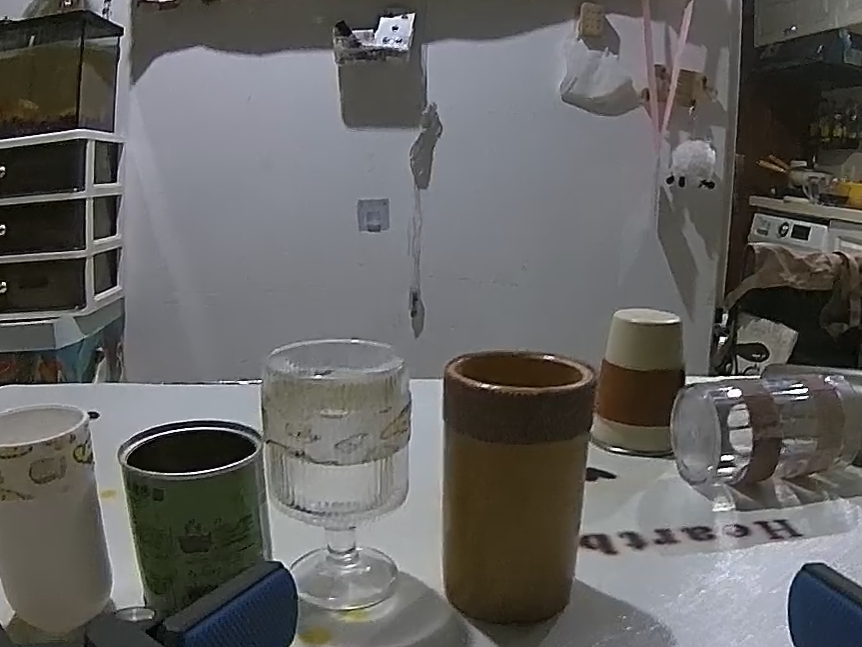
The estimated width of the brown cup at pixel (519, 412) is 6.6 cm.
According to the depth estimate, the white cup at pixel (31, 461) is 26.9 cm from the camera.
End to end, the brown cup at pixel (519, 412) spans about 13.5 cm.
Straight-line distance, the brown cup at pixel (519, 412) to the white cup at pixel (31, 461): 22.1 cm.
